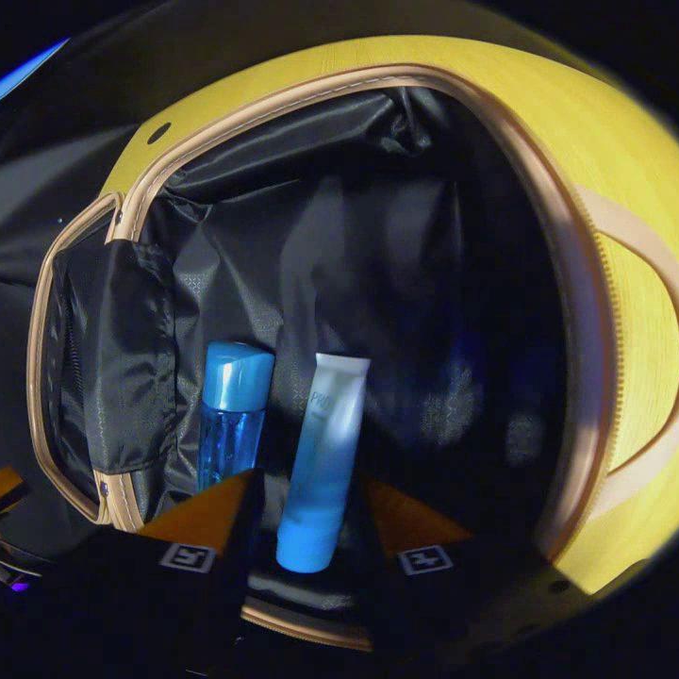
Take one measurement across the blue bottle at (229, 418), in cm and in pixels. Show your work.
Physical size: about 3.3 cm
Edge pixels: (201, 415), (263, 422)
Size in pixels = sqrt((263 - 201)^2 + (422 - 415)^2) = 62 px
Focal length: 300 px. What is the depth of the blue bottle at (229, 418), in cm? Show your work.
Depth = focal length * physical size / size in pixels = 300 * 3.3 / 62 = 16.0 cm
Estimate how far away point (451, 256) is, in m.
0.124
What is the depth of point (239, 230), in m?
0.195
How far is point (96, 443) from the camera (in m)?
0.150
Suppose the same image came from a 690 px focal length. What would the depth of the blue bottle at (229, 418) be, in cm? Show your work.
Depth = focal length * physical size / size in pixels = 690 * 3.3 / 62 = 36.7 cm
